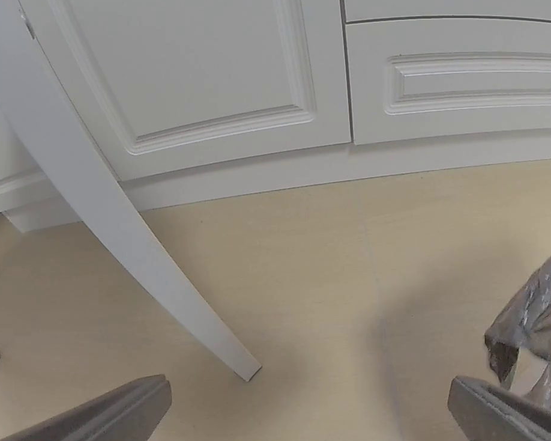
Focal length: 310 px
Who's closer to the camera, the surface at (358,347) or the surface at (349,410)? Use a full sentence.
Between the surface at (358,347) and the surface at (349,410), the one more in the foreground is the surface at (349,410).

Please tell me the depth of the surface at (364,349) as seen from the camera. Use a full sentence.
The surface at (364,349) has a depth from the camera of 33.4 cm.

Which is more close to camera, the surface at (425,188) or the surface at (314,67)? Use a full sentence.
In the comparison between the surface at (425,188) and the surface at (314,67), the closer to the camera is the surface at (314,67).

the depth at the surface at (464,32)? Use a full sentence.
The distance from the camera to the surface at (464,32) is 31.7 cm.

Estimate the real-world distance between the surface at (364,349) and the surface at (489,27). Use a full sentence.
The distance separating the surface at (364,349) and the surface at (489,27) is roughly 43.9 cm.

How far is it from the surface at (349,410) over to the surface at (425,188)? Use a full sentence.
distance from the surface at (349,410) to the surface at (425,188) is roughly 36.0 cm

What's the depth to the surface at (489,27)? Use a full sentence.
Seen from the camera, the surface at (489,27) lies at a depth of 30.6 cm.

